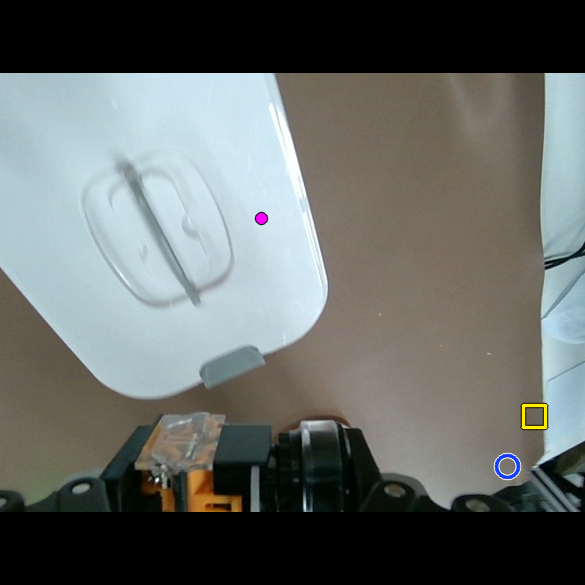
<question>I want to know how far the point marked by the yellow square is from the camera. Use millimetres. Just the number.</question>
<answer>1009</answer>
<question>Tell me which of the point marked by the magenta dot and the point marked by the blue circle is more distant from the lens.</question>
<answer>point marked by the blue circle</answer>
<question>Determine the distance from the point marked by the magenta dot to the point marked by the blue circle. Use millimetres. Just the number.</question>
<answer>1101</answer>
